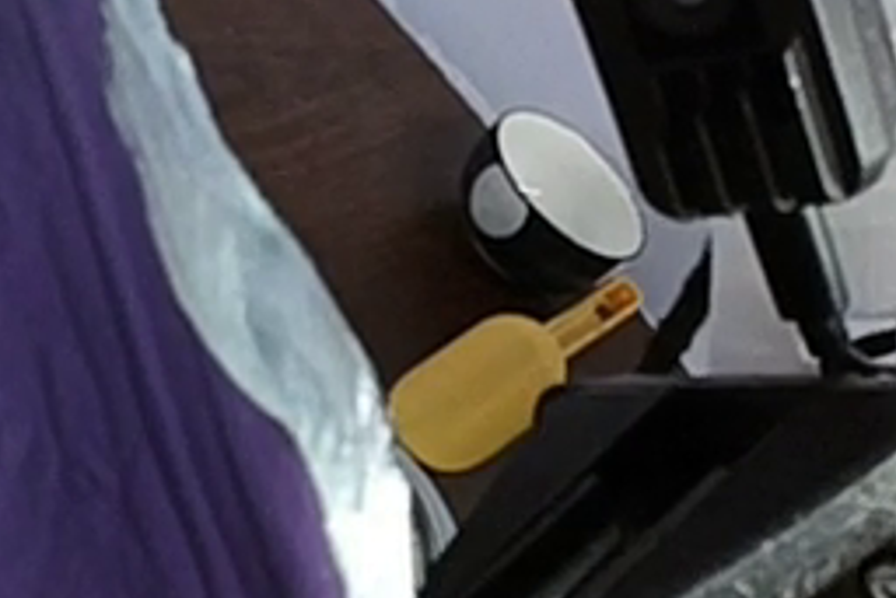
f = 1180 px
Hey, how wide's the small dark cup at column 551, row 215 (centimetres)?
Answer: 10.5 cm
